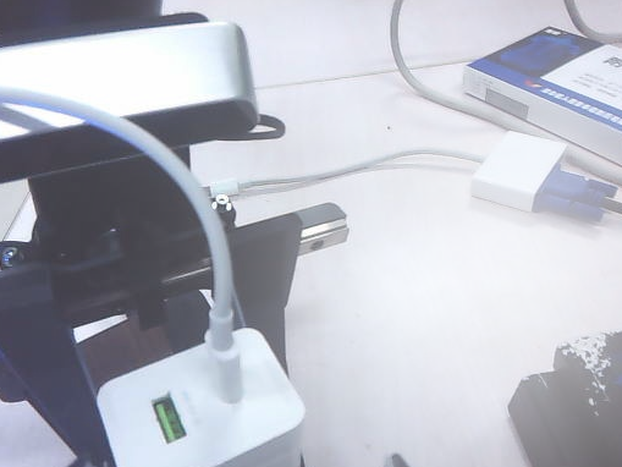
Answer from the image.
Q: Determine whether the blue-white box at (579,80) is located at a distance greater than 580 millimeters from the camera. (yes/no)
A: No.
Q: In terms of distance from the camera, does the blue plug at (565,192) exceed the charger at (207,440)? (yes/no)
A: Yes.
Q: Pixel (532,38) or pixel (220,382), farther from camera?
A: pixel (532,38)
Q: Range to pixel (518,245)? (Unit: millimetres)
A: 330
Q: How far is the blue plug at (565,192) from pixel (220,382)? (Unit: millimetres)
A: 272
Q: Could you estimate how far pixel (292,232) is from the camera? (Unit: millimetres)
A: 205
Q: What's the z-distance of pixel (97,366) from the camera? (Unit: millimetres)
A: 265
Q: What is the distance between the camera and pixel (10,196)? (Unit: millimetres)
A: 444
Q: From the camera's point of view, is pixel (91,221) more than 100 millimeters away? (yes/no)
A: Yes.
